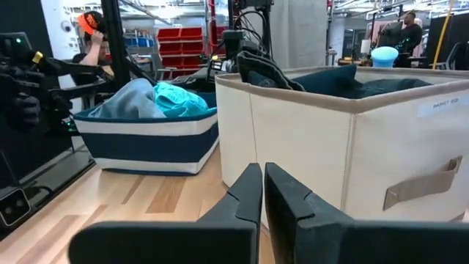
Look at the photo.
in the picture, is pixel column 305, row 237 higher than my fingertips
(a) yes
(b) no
b

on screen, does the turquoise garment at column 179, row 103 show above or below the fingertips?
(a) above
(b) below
a

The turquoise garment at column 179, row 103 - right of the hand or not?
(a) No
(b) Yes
a

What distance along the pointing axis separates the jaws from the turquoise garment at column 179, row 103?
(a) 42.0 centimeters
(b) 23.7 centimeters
a

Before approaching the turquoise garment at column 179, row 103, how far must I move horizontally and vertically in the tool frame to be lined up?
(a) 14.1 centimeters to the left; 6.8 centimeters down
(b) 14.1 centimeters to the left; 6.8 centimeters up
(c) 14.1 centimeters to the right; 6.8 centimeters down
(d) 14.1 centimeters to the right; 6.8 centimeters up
a

